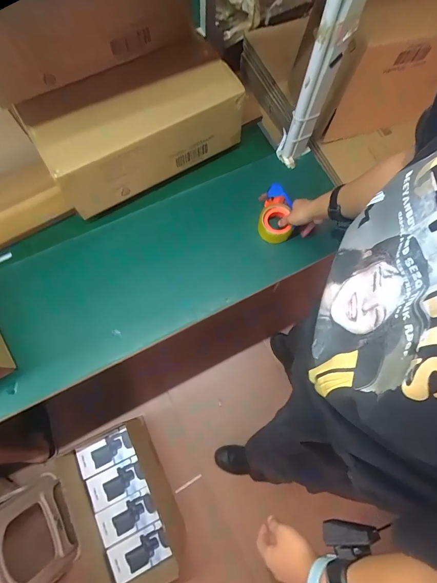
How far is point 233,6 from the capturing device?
127.7 centimetres

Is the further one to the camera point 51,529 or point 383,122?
point 51,529

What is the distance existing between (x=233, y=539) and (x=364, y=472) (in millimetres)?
1119

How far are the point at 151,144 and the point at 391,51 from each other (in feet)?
2.03

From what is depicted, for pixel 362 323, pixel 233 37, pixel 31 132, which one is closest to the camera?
pixel 362 323

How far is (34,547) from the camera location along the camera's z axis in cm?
109.0

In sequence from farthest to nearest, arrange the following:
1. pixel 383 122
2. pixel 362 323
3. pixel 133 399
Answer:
pixel 133 399 > pixel 383 122 > pixel 362 323

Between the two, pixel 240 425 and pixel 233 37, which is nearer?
pixel 233 37

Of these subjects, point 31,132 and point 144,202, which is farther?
point 144,202

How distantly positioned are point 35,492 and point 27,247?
2.879 ft

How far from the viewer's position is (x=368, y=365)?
1.087 feet

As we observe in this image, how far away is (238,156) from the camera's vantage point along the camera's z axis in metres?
0.88

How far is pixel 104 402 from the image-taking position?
4.242ft

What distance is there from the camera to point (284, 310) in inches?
55.06

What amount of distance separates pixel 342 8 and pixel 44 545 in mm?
1705

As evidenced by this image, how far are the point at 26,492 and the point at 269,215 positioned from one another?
1.22 meters

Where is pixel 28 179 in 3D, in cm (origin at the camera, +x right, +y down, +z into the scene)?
(-44.3, -26.0, 74.2)

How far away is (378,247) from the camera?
1.197ft

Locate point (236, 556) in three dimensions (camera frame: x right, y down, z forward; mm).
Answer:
(66, 961, 1154)

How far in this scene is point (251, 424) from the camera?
136.6 centimetres

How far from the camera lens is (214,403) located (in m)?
1.37

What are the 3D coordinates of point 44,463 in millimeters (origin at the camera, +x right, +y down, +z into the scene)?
(-692, 686, 1269)

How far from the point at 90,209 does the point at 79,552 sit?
120.9 cm
